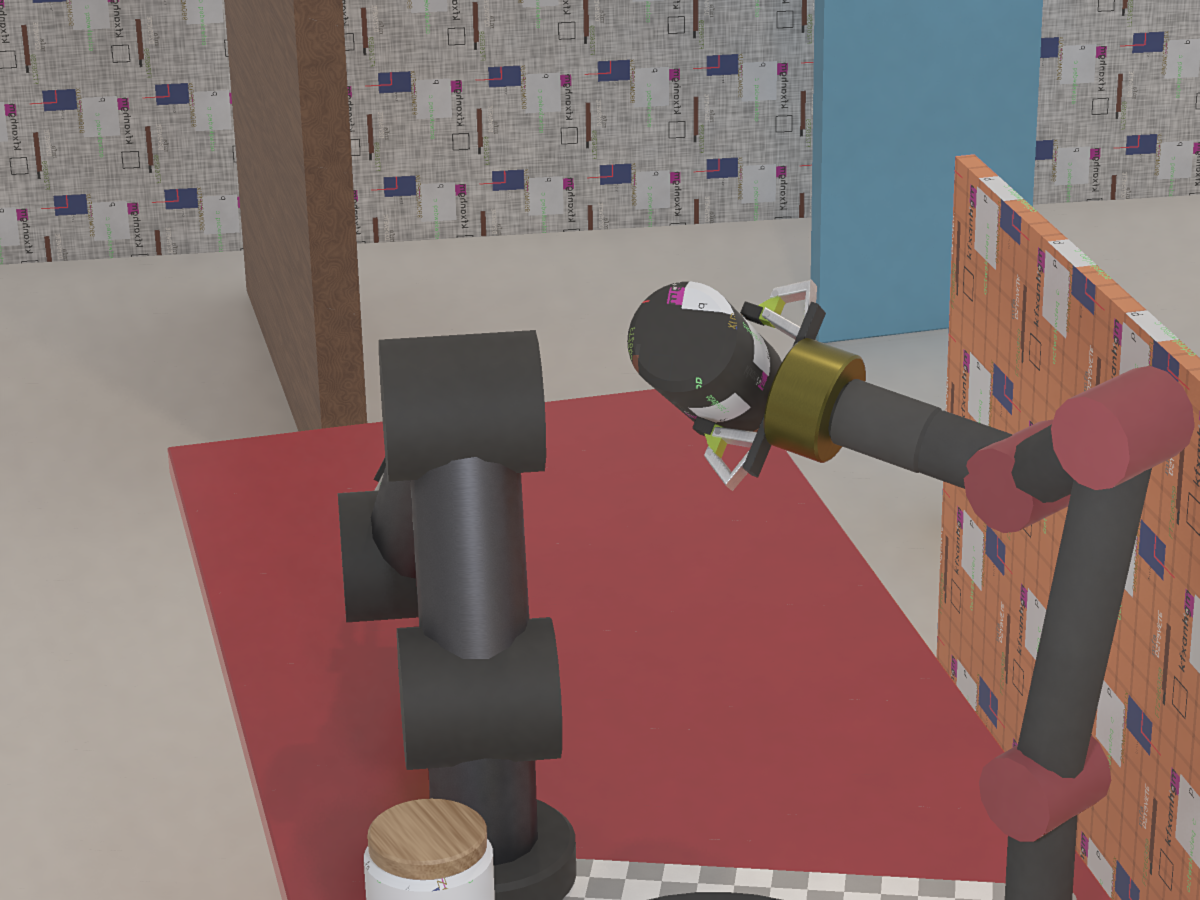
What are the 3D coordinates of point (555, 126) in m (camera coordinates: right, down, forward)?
(-0.075, -0.546, 4.828)

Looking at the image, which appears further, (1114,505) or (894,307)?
(894,307)

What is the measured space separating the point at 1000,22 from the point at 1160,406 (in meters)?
2.683

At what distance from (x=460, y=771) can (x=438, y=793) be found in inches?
1.32

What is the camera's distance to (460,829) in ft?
6.141

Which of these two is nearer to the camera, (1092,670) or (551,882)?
(1092,670)

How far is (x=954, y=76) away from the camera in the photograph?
431.6 centimetres

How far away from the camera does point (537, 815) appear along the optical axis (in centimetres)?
205.9

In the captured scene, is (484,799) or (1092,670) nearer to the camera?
(1092,670)

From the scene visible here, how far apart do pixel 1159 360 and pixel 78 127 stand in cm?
273.9

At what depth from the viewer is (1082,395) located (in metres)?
1.697

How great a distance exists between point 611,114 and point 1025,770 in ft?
10.205

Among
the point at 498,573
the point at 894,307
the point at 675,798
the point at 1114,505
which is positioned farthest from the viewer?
the point at 894,307

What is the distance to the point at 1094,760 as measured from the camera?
1853 mm

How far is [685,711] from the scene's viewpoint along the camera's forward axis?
2.256 meters

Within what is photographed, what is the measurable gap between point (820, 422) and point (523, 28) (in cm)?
293.5

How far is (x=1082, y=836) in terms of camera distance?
2689mm

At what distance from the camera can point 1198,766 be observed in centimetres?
240.6

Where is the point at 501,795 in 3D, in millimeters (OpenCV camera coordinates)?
(-68, 239, 1980)

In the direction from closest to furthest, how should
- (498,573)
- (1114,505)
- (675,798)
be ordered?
(1114,505) < (498,573) < (675,798)

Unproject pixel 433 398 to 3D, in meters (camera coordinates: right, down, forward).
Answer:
(-0.111, -0.034, 1.909)

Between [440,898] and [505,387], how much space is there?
341 mm

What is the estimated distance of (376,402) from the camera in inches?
168.73
